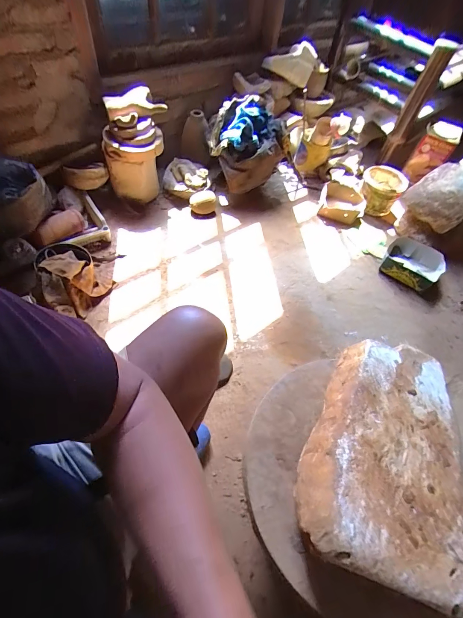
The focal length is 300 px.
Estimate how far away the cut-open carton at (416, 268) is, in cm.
116.8
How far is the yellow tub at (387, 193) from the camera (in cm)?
136.0
